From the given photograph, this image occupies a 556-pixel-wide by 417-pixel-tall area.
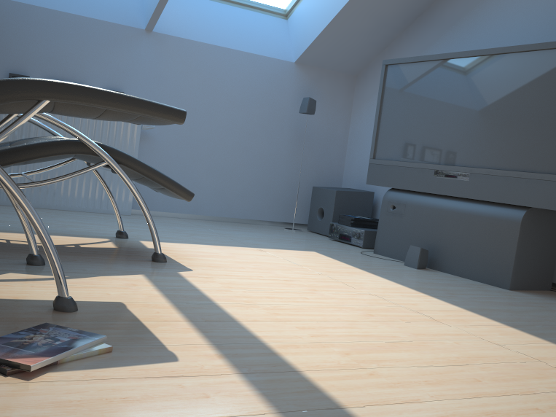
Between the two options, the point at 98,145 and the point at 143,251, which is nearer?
the point at 98,145

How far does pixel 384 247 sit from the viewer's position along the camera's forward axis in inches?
183

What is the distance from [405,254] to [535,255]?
91 cm

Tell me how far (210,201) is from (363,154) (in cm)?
149

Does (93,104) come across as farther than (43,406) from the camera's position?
Yes

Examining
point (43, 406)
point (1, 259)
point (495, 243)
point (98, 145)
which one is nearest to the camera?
point (43, 406)

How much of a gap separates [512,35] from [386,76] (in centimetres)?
93

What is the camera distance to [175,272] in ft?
9.71

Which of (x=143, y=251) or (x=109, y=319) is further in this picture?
(x=143, y=251)

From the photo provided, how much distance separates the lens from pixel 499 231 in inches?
151

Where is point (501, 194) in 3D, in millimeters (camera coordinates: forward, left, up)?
(3869, -1347, 86)

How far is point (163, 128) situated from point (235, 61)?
87 centimetres

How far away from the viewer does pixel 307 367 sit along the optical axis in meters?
1.77

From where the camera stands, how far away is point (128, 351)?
5.65ft

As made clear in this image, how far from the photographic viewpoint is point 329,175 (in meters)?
6.18

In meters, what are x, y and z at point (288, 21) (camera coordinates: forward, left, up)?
(6.05, -0.10, 1.76)

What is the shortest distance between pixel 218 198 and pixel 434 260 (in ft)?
7.11

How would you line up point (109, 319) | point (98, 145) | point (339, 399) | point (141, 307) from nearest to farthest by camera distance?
point (339, 399)
point (109, 319)
point (141, 307)
point (98, 145)

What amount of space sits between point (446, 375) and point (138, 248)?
2.11 metres

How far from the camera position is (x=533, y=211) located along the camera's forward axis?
3.75m

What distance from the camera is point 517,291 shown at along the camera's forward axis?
147 inches

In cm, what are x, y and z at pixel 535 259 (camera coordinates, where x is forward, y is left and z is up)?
(382, -154, -31)

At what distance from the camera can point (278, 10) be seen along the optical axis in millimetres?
6031
